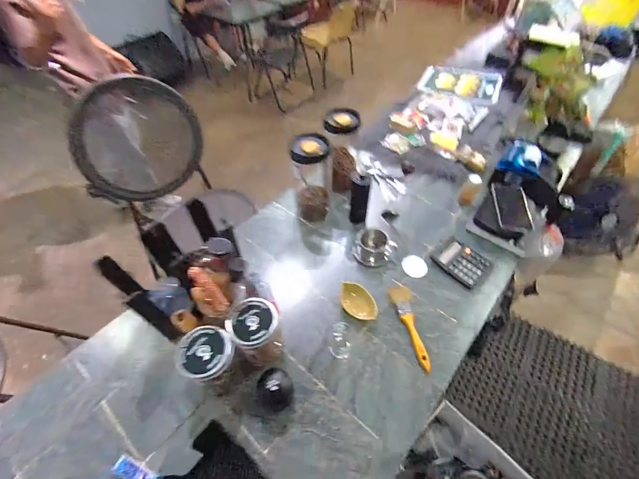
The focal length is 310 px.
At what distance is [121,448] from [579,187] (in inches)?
105.87

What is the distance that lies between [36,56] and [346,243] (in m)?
1.69

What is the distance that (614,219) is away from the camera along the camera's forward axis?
195.4 cm

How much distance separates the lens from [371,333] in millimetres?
660

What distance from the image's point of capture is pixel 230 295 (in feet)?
1.93

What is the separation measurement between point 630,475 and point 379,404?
152.1cm

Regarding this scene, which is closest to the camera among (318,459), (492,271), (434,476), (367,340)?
(318,459)

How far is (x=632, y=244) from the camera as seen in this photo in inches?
77.98

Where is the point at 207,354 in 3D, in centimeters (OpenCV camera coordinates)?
(-19.3, 19.6, 52.8)

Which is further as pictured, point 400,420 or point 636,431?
point 636,431

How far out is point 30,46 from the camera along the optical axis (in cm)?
136.3

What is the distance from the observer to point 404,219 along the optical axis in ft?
2.95

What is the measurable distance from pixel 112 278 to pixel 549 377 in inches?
76.06

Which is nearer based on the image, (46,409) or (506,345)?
(46,409)

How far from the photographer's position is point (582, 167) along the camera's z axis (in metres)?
2.11

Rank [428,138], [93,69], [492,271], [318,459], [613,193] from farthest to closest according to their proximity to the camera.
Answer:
1. [613,193]
2. [93,69]
3. [428,138]
4. [492,271]
5. [318,459]

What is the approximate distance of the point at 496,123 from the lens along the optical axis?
1.14 meters

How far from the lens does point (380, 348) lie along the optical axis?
64.2cm

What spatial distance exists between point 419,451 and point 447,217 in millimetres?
673

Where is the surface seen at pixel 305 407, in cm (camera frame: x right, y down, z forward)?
(-2.7, 31.8, 58.3)

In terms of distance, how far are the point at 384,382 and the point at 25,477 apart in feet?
2.14

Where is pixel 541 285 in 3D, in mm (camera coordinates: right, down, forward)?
(1446, 299, 2003)
